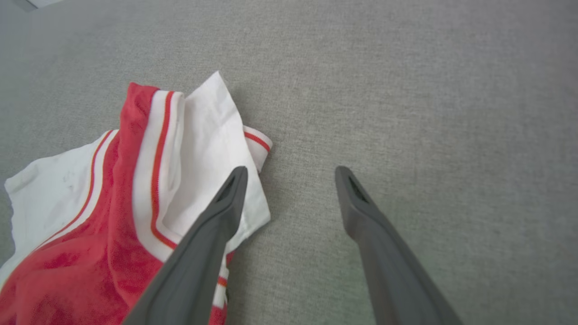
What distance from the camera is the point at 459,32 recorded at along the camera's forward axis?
0.171 metres

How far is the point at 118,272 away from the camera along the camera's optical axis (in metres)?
0.114

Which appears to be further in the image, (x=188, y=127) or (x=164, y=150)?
(x=188, y=127)

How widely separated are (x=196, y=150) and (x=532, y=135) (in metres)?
0.218

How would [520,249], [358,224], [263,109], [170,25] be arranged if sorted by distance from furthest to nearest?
[170,25] → [263,109] → [520,249] → [358,224]

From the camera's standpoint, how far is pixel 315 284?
0.127 meters

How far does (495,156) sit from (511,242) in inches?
1.99

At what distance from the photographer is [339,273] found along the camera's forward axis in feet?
0.415

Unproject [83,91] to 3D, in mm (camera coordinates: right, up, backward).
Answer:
(-221, 74, -230)

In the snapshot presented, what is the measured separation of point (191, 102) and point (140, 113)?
0.111ft

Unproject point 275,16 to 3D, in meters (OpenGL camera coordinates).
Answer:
(-0.012, 0.142, -0.216)

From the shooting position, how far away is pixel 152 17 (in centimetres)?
26.0

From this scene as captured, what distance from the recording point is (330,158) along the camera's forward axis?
14.9cm

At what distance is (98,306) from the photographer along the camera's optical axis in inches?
4.60

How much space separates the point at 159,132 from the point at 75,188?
0.122m

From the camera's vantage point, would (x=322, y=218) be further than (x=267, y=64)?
No

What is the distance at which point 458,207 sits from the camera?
0.126 m

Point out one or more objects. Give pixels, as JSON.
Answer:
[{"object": "shirt", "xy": [113, 235]}]
